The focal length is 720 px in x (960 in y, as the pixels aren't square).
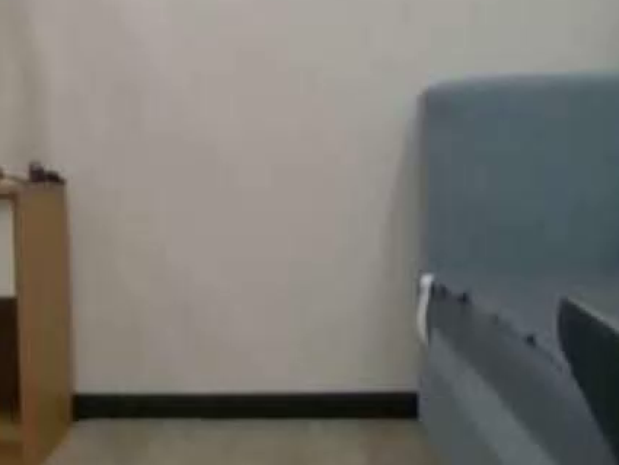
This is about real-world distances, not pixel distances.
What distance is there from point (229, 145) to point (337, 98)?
0.857 feet

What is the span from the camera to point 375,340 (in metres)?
1.718

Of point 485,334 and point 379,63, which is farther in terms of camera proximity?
point 379,63

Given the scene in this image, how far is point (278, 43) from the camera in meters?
1.674

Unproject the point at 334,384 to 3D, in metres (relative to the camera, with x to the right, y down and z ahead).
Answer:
(0.054, 0.271, 1.718)

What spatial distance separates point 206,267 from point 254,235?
0.418ft

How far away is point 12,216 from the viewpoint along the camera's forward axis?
1.326 m

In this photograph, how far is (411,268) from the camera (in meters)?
1.714

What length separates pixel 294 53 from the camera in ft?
5.501

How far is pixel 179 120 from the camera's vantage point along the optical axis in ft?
5.492

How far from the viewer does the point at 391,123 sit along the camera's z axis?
1695 millimetres

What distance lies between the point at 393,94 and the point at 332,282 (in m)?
0.353

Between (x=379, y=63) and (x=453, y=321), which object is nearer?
(x=453, y=321)

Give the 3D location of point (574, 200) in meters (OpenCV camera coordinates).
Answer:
(0.528, -0.047, 1.526)

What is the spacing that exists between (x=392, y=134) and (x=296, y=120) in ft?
0.728

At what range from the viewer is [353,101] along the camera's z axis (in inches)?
66.47

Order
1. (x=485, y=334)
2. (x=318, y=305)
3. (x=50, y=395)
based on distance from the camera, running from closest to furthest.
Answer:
(x=485, y=334), (x=50, y=395), (x=318, y=305)

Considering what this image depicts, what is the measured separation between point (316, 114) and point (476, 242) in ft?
1.381

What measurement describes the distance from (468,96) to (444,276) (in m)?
0.397

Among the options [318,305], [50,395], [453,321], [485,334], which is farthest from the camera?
[318,305]

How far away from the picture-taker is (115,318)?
5.534ft

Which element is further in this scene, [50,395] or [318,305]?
[318,305]

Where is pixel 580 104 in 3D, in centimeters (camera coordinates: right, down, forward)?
(53.8, -19.2, 152.8)
